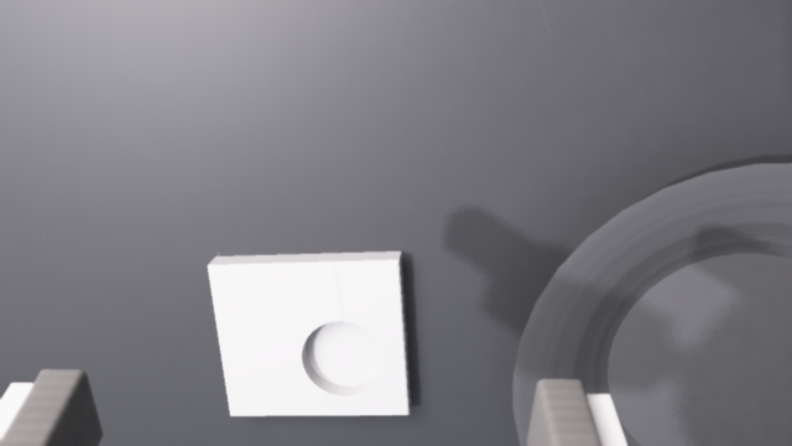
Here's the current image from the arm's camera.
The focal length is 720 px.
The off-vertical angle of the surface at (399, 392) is 89°.
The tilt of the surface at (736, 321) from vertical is 90°.
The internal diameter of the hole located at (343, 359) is 2.8 centimeters.
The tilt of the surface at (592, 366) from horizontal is 30°.
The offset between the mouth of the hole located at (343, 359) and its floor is 0.7 centimeters.
